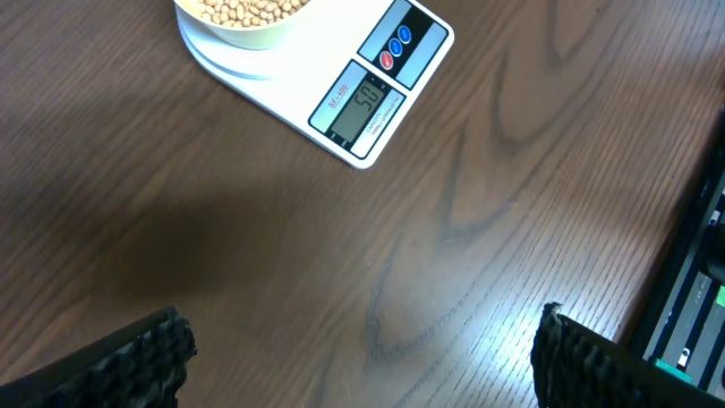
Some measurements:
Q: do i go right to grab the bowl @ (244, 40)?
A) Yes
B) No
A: B
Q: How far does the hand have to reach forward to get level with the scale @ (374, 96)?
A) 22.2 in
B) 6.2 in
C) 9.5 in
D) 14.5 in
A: C
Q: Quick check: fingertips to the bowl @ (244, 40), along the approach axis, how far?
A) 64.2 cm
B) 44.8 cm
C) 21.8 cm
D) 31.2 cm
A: C
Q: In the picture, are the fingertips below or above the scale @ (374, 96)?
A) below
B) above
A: A
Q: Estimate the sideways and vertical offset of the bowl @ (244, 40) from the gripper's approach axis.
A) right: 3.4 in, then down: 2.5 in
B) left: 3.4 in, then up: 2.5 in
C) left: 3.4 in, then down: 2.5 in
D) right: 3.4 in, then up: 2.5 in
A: B
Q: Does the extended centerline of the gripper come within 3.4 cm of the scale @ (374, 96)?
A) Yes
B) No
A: A
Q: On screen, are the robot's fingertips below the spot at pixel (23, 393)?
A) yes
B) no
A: B
